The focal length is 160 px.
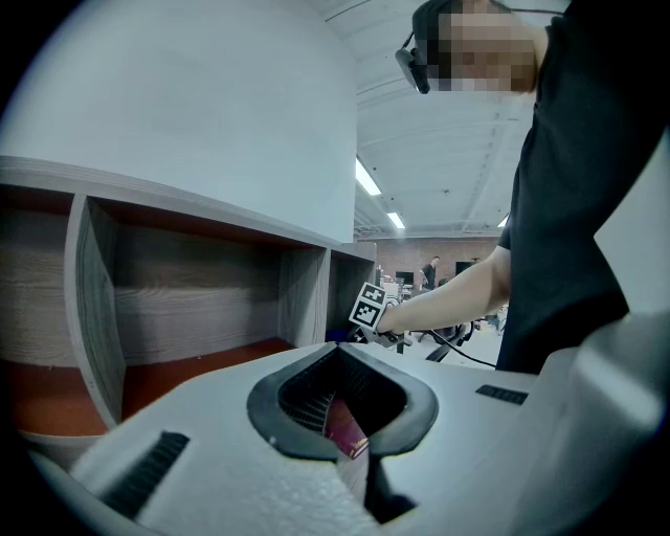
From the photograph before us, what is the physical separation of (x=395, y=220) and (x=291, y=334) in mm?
3964

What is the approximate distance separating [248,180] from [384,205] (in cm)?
377.4

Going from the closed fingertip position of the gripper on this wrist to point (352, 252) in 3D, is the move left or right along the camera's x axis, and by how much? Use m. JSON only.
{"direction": "right", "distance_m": 0.029}

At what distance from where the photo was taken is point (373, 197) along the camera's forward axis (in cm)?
312.4

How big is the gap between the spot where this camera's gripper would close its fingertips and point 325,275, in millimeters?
177

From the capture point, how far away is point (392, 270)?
14.329 ft

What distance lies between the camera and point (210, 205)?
0.207 meters

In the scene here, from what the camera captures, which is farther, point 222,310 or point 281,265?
point 281,265

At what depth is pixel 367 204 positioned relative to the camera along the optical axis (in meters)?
3.508

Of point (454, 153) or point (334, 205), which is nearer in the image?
point (334, 205)

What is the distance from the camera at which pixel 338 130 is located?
1.735 feet

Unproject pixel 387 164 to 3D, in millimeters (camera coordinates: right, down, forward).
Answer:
(811, -1595, 2143)

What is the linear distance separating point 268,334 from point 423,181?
315.6 cm

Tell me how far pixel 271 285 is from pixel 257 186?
0.211m

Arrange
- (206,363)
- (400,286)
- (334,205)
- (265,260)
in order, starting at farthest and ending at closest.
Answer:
1. (400,286)
2. (334,205)
3. (265,260)
4. (206,363)

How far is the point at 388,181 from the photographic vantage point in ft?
8.466

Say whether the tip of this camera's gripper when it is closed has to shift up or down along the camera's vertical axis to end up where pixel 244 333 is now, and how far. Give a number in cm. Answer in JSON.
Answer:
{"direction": "down", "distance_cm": 8.0}

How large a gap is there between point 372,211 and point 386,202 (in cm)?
54.0

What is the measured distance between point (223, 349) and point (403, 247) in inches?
183.94

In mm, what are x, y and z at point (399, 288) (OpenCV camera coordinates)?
(1066, 357, 2527)

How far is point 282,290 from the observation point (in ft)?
1.102

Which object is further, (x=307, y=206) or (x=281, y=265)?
(x=307, y=206)

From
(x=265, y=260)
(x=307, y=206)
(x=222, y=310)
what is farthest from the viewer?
(x=307, y=206)

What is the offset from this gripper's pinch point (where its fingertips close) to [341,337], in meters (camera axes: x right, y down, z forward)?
(0.009, 0.143, 0.308)

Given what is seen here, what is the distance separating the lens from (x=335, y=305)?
0.543m

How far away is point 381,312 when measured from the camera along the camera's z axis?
12.95 inches

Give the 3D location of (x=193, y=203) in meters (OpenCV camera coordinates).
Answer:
(-0.126, -0.056, 0.106)
